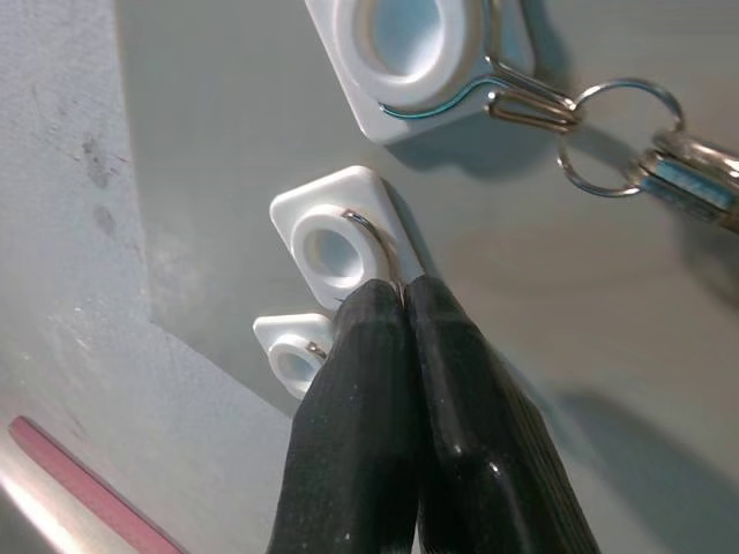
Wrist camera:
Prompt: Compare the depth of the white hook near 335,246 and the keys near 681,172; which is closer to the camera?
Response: keys

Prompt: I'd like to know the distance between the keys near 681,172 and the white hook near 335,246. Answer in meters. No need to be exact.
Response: 0.09

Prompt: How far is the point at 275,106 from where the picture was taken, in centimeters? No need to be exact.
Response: 13

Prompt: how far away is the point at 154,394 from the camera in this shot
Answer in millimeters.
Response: 318

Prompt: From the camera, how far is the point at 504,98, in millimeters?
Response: 80

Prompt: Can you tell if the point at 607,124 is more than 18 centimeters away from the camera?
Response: No

